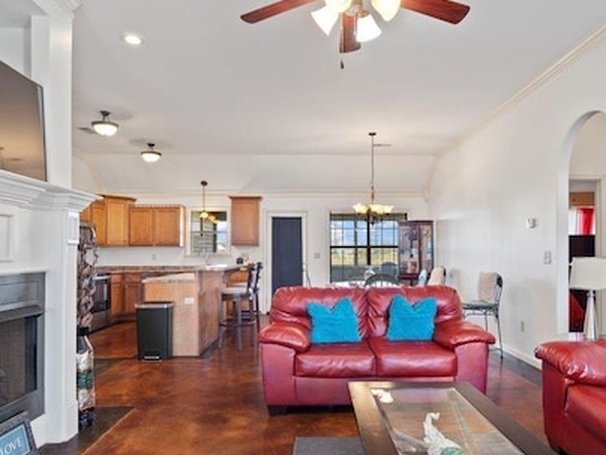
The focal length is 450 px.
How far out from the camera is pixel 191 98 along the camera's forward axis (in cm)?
524

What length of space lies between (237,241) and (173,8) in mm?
5903

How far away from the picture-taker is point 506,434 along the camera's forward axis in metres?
1.83

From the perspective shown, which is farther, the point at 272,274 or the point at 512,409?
the point at 272,274

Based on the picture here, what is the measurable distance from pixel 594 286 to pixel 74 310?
3672mm

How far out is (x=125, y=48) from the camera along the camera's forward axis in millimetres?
3978

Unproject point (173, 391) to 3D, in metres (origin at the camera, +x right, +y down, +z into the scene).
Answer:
(-1.14, 1.46, 4.07)

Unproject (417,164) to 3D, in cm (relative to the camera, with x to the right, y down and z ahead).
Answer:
(216, -117, 834)

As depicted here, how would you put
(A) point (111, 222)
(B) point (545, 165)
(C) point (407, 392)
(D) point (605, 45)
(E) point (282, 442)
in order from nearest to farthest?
(C) point (407, 392) < (E) point (282, 442) < (D) point (605, 45) < (B) point (545, 165) < (A) point (111, 222)

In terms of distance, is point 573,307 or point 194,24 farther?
point 573,307

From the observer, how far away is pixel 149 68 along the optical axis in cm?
439

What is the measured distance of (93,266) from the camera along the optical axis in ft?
11.5

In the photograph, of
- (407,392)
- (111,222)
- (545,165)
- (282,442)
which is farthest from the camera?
(111,222)

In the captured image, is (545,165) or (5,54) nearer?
(5,54)

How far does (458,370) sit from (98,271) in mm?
6513

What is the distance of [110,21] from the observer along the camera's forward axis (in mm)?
3502

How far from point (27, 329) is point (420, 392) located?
7.94 ft

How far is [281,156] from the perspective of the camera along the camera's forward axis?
8265mm

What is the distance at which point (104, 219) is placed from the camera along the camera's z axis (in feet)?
28.3

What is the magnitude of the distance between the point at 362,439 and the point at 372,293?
2.29 meters

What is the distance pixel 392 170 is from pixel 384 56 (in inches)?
183

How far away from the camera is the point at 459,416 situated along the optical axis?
2073 mm

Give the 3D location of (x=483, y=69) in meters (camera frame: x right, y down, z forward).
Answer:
(1.74, -1.50, 4.25)
